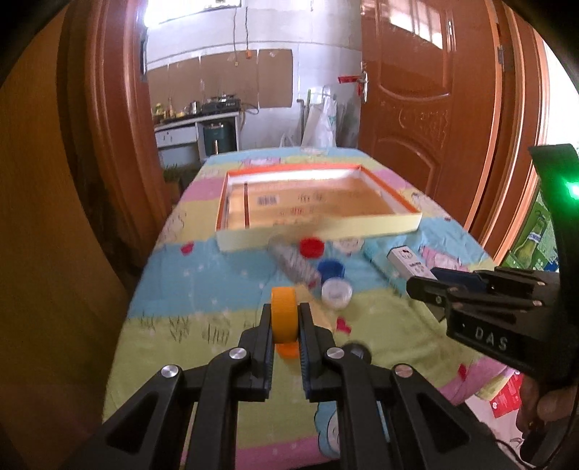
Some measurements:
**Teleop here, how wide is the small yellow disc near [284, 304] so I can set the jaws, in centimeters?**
About 1.1cm

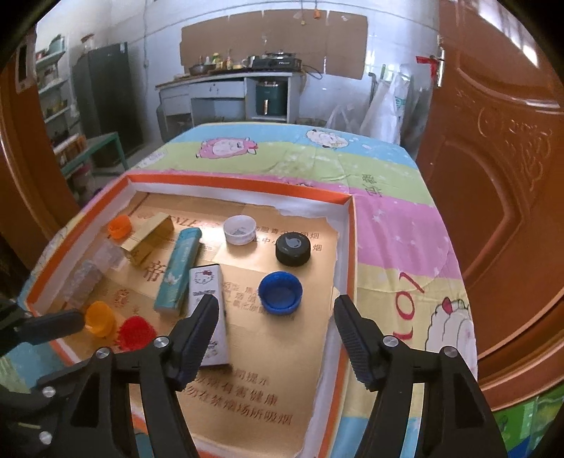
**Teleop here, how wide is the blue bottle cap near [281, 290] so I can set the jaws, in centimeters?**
About 3.0cm

